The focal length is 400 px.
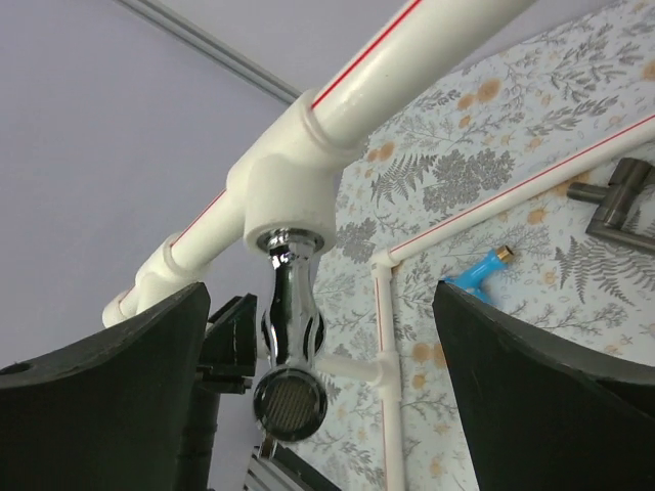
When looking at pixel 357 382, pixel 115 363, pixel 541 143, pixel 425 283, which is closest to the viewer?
pixel 115 363

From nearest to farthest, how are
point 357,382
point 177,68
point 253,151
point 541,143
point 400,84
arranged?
point 400,84 → point 253,151 → point 541,143 → point 357,382 → point 177,68

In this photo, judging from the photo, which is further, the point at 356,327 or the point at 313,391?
the point at 356,327

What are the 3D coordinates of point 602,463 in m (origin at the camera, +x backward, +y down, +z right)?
(-0.065, 0.036, 0.045)

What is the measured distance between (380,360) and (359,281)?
0.593 ft

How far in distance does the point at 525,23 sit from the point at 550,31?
0.04 meters

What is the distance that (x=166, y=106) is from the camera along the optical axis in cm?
72.7

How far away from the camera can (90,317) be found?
2.126 feet

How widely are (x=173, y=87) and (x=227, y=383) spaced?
580 mm

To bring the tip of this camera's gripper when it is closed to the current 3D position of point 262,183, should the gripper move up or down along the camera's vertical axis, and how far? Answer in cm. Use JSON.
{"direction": "up", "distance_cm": 4.3}

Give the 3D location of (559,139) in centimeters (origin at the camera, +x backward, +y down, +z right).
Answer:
(-49.5, -13.4, 29.1)

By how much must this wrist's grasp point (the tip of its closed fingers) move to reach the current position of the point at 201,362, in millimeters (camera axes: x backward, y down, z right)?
(-235, 94, -118)

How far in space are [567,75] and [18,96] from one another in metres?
0.78

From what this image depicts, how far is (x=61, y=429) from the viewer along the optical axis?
0.219 ft

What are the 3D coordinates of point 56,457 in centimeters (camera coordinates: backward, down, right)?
(-6.6, 3.5, -4.5)

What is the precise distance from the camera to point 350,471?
592 millimetres

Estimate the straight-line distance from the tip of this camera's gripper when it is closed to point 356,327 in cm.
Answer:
55.0

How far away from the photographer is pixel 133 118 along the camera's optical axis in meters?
0.69

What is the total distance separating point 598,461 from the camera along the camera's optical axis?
0.07 meters

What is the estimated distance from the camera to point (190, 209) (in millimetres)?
749

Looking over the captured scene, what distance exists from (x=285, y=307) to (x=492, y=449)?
78mm

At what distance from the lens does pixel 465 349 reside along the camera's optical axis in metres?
0.12

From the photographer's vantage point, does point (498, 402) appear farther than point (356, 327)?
No

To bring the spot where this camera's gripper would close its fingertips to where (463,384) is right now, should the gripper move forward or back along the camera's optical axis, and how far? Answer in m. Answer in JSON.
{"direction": "back", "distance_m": 0.028}

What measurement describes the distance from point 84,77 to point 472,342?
75.9 centimetres

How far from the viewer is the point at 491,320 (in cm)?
10.5
